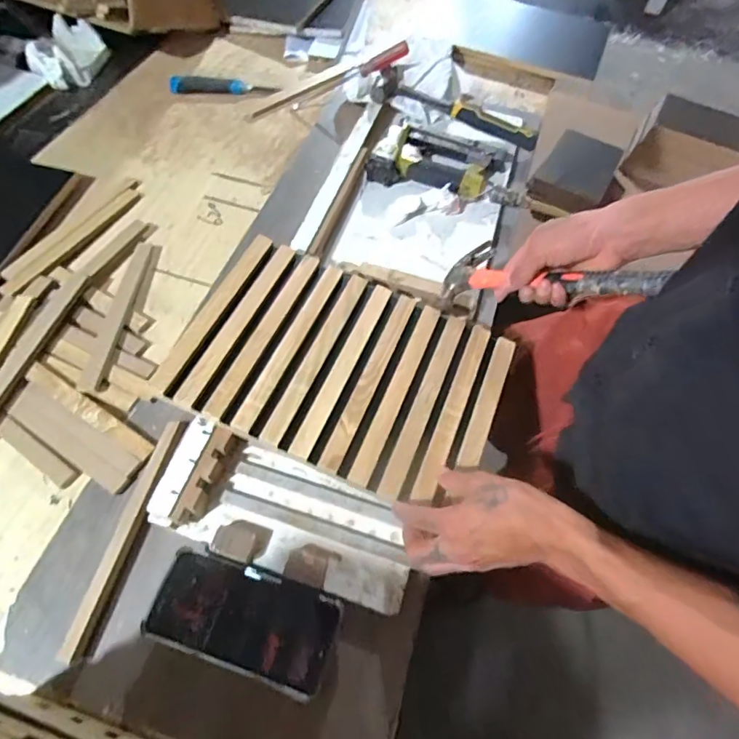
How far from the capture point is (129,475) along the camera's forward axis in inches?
19.75

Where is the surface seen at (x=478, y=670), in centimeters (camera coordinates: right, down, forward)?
(30.0, 82.5, 131.3)

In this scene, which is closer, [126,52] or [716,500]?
[716,500]

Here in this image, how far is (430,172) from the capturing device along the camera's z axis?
71.1 cm

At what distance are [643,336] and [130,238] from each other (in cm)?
64.7

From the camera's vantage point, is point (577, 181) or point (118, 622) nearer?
point (118, 622)

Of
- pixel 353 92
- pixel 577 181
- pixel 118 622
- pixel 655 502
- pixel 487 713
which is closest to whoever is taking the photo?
pixel 655 502

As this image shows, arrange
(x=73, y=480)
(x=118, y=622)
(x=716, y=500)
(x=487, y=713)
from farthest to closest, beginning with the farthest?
(x=487, y=713)
(x=73, y=480)
(x=118, y=622)
(x=716, y=500)

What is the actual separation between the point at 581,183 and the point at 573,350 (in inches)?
53.38

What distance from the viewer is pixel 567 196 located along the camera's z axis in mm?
1655

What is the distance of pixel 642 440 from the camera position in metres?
0.32

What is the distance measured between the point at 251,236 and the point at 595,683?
1.39 metres

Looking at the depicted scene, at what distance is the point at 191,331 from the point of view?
0.53m

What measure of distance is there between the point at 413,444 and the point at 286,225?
398 millimetres

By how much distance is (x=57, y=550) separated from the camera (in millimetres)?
475

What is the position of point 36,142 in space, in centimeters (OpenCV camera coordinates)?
(-53.9, -36.8, 77.6)

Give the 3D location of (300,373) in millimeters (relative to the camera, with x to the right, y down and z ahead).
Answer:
(-74, 4, 512)

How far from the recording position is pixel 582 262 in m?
0.47

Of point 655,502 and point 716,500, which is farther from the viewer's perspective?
point 655,502

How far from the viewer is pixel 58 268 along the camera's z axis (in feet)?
2.08

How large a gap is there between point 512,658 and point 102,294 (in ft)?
4.42

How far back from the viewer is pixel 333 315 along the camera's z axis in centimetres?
55.3
